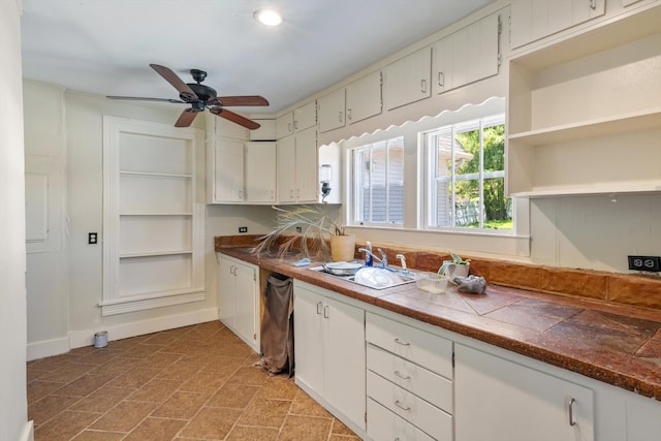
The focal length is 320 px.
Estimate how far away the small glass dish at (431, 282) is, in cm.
179.1
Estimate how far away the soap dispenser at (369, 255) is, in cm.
246.7
